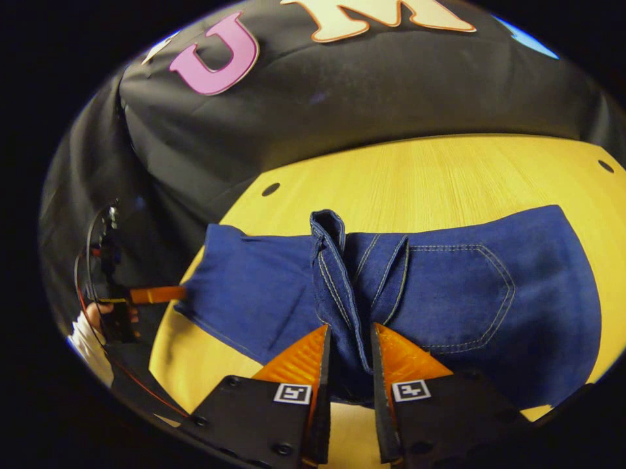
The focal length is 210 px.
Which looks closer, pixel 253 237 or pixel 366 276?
pixel 366 276

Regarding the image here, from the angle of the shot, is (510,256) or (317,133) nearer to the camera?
(510,256)

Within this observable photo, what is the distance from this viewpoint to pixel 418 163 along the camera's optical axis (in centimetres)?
30.1

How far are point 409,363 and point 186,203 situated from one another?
0.95 m

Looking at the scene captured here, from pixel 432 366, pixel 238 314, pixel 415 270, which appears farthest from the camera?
pixel 238 314

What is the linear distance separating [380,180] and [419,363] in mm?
301

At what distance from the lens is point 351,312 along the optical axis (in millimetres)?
143

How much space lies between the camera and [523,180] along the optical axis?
170mm

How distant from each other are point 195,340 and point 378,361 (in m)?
0.32

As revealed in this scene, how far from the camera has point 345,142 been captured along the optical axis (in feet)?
1.44

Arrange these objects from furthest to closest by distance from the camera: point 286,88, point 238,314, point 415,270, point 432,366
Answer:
point 286,88, point 238,314, point 415,270, point 432,366

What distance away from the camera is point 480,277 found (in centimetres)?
13.2

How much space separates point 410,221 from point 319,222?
11.0 centimetres

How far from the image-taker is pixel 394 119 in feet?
1.12

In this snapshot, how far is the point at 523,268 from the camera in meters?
0.11

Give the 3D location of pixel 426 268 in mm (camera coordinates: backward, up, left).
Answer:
(-165, -35, -100)

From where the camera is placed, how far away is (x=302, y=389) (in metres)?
0.06

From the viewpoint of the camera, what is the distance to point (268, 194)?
18.90 inches

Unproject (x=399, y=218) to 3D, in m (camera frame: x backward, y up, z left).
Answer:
(-0.242, 0.023, -0.106)

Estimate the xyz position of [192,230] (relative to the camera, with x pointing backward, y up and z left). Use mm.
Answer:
(-824, 25, 544)

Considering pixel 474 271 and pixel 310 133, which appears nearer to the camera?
pixel 474 271

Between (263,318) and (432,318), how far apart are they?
0.570 ft

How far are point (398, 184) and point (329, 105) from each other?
0.835 ft
